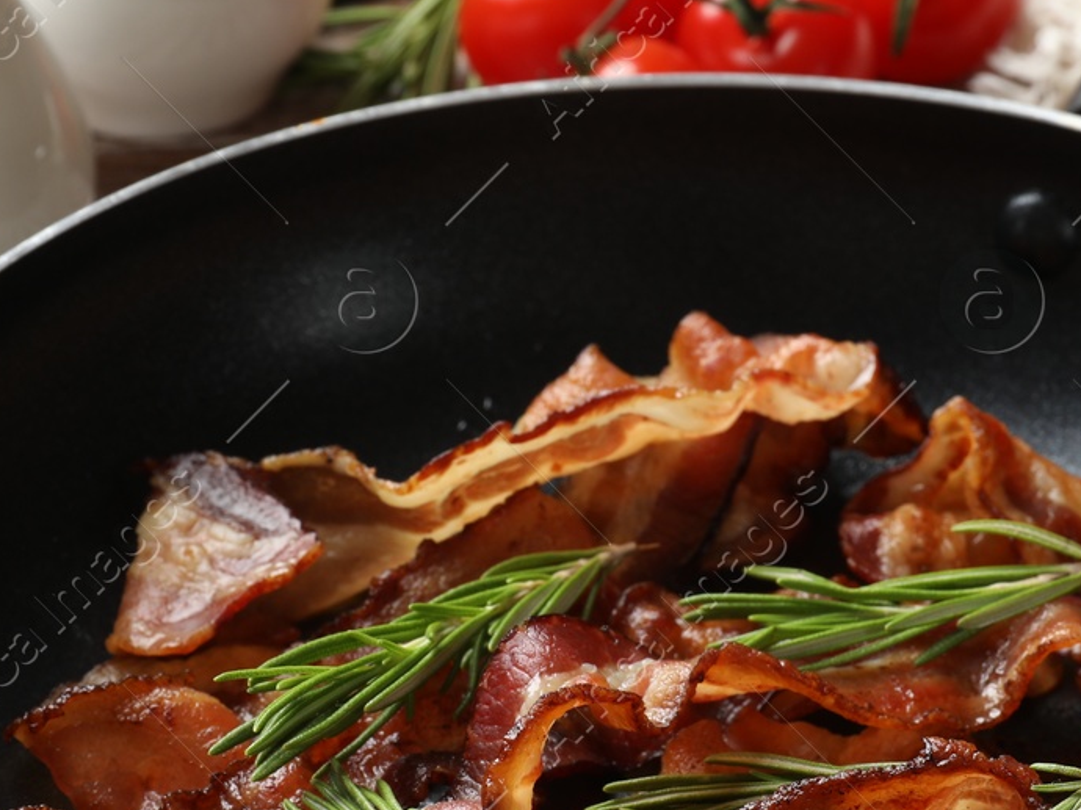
### How far off is the cherry tomato at (x=779, y=21) from whoever took this picture in centimetres? Return JSON.
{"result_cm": 52.4}

### Would you say the rosemary sprig at (x=911, y=602) sits under 20 centimetres away from the camera? Return JSON.
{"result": false}

### Out of pixel (x=898, y=54) and pixel (x=727, y=712), which one is the farther away? Return JSON.
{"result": "pixel (x=898, y=54)"}

### Compute the depth of pixel (x=531, y=541) in camera coordinates. Give it in centimetres. Return JSON.
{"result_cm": 42.7}

### Distance of pixel (x=451, y=702) from the lens in centimetres? Return JSON.
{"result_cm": 40.3}

### Please compute the straight-line distance between the cherry tomato at (x=779, y=21) and the rosemary sprig at (x=911, y=602). Give it in centimetres. Return JSON.
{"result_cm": 15.2}

### Length of the straight line joining pixel (x=531, y=541) and pixel (x=898, y=54) in centimetres? Return JSON.
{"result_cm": 14.9}

